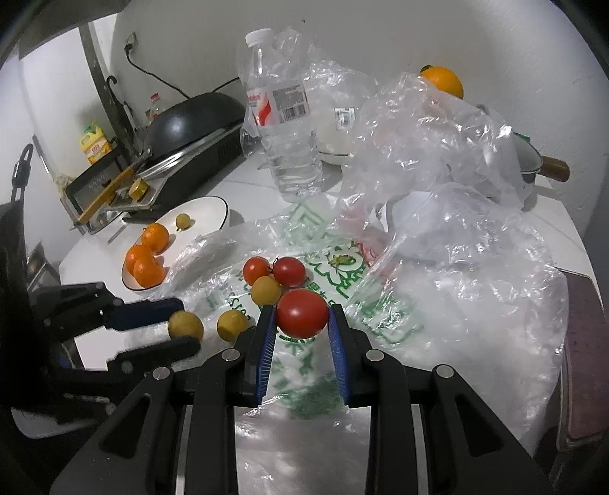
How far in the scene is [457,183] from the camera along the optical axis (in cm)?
12.1

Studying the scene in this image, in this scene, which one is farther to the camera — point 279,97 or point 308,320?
point 279,97

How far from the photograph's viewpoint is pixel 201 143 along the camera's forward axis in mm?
406

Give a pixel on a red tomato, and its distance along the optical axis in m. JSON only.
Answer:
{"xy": [302, 313], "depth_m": 0.111}

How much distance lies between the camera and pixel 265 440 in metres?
0.114

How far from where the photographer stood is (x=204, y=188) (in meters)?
0.443

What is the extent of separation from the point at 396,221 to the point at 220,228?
18.0cm

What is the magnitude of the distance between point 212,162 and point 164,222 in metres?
0.186

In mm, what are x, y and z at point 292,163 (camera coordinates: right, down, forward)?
(-11, -101, 265)

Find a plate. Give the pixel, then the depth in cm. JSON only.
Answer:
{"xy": [208, 213], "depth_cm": 31.9}

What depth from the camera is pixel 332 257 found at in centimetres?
21.7

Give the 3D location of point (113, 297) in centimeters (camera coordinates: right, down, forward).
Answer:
(-13.2, 3.4, 12.2)

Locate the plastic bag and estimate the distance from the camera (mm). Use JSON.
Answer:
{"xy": [381, 324], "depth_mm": 156}

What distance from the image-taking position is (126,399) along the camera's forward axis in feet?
0.153

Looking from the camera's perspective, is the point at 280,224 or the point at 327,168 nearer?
the point at 280,224

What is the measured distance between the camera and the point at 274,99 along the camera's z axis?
0.685 ft

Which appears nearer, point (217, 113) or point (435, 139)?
point (435, 139)

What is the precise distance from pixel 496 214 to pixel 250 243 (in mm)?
213

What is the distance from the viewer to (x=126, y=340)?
0.649 ft

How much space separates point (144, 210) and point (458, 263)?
520 mm
